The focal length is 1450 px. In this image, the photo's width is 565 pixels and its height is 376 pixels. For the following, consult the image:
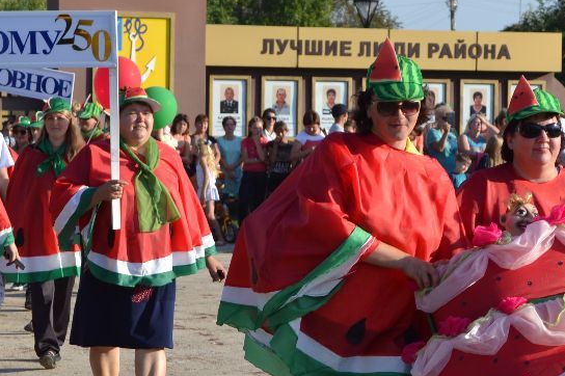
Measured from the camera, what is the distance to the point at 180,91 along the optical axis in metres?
31.2

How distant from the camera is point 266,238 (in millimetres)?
5744

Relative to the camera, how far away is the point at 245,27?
1334 inches

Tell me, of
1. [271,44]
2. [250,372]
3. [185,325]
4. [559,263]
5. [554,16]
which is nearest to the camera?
[559,263]

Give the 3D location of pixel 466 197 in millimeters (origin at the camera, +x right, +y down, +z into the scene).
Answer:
(732, 39, 5756)

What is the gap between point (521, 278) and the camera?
200 inches

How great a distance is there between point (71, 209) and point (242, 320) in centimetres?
259

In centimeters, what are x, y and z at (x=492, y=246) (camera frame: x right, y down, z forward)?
(75, 21, 516)

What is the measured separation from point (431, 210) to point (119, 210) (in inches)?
114

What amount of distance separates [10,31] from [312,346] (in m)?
4.14

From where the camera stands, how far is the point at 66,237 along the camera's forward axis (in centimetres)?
843

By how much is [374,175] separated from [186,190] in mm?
3228

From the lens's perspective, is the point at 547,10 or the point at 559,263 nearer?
the point at 559,263

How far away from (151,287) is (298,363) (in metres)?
2.71

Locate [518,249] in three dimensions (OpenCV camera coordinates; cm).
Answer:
(83, 22, 511)

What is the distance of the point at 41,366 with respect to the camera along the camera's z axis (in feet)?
36.0

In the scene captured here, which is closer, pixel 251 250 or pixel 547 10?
pixel 251 250

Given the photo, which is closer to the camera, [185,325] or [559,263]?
[559,263]

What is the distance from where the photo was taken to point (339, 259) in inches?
213

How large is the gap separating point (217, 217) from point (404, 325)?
55.7 ft

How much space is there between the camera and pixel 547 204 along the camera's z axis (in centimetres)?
566

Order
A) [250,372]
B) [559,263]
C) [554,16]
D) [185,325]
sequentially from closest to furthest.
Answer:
[559,263], [250,372], [185,325], [554,16]

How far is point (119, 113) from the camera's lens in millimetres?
8550
